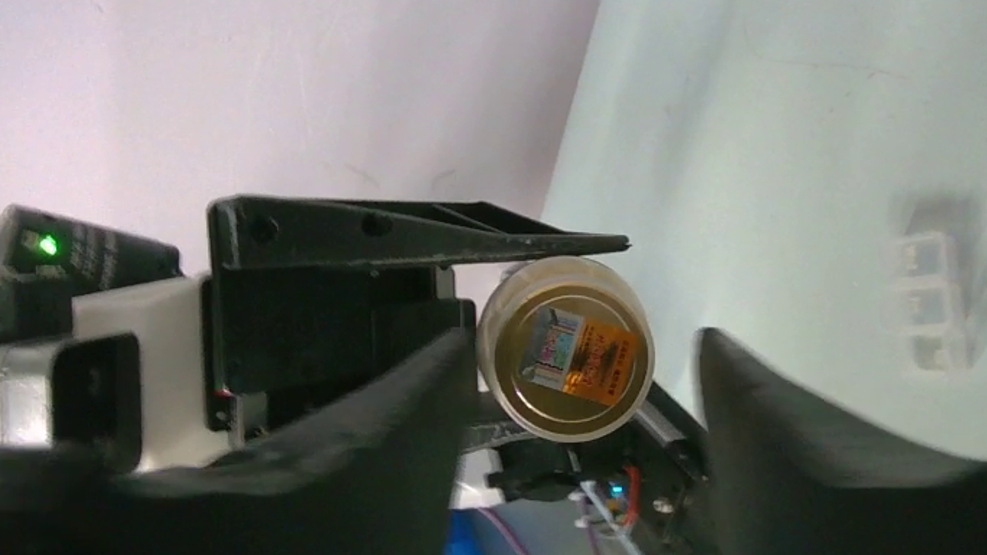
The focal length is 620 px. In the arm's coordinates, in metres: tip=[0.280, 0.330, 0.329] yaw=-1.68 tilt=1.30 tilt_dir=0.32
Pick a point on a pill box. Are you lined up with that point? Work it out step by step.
Pill box: at (930, 299)
Going straight down, the gripper lands at: (584, 340)
Offset right in the image: about -0.071 m, ignoring height (the point only appears right of the landing spot because of the viewpoint)
Offset up in the image: about 0.041 m
Image right, in the arm's axes = (cos(yaw), sin(yaw)) = (cos(-1.68), sin(-1.68)) = (-0.109, -0.994)
Image up, in the arm's axes = (-sin(yaw), cos(yaw)) = (0.994, -0.109)
Move = offset right * image right + offset up * image up = -0.071 * (-0.109, -0.994) + 0.041 * (0.994, -0.109) = (0.048, 0.066) m
Target = tip + move = (0.280, 0.330) + (0.048, 0.066) = (0.328, 0.396) m
Length of the move = sqrt(0.048^2 + 0.066^2) = 0.082 m
Lined up (within 0.02 m)? 0.082 >= 0.02, so no
